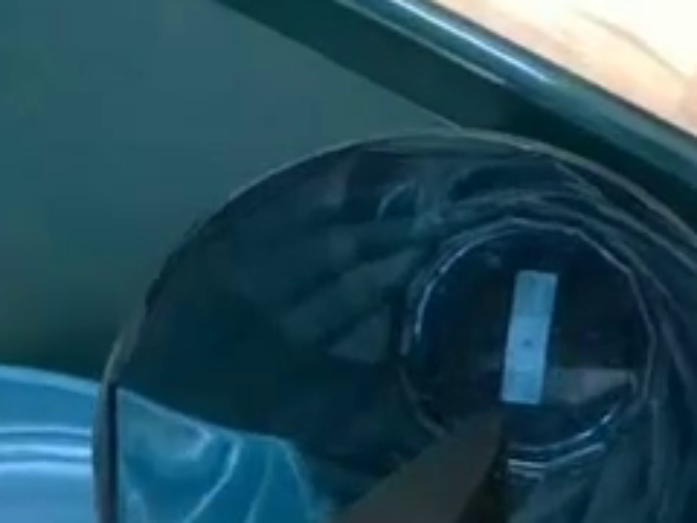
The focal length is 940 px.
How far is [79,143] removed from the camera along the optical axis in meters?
0.254

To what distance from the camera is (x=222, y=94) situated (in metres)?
0.243

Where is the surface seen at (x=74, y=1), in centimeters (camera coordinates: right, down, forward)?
(-6.4, -6.3, 25.0)

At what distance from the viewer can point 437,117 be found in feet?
0.747

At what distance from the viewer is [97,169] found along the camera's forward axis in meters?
0.254

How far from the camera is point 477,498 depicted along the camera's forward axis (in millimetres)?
84

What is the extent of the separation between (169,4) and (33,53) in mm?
37

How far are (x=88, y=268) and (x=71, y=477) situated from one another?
5.2 centimetres

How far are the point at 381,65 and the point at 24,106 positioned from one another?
0.302 ft

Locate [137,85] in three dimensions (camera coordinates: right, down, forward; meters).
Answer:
(-0.049, -0.043, 0.248)

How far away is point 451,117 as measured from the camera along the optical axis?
0.225 meters

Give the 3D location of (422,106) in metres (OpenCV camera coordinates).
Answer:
(0.018, -0.037, 0.228)

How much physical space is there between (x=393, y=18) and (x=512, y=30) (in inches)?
1.30

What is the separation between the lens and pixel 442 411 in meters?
0.174

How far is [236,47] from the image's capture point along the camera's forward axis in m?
0.240

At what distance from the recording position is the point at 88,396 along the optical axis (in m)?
0.221

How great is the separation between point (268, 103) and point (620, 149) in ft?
0.286
